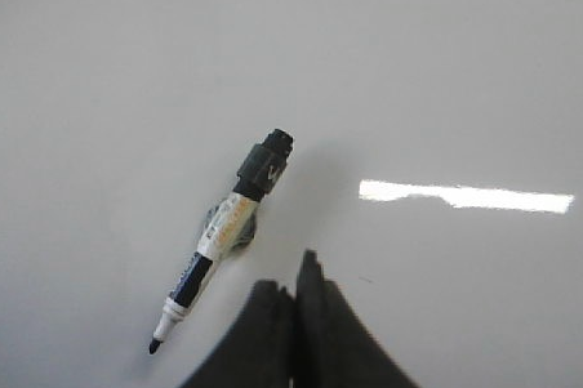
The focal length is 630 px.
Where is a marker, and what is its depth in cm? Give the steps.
Position in the image: (263, 165)
Endpoints: (151, 353), (283, 131)
Span in the image = √((283 − 151)² + (353 − 131)²) = 258 px
Real span ≈ 13.9 cm
Depth = focal length × real span / span in the image = 630 × 13.9 / 258 = 33.9 cm
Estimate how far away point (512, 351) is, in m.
0.357
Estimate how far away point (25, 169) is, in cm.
37.0
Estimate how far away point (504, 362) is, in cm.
35.6
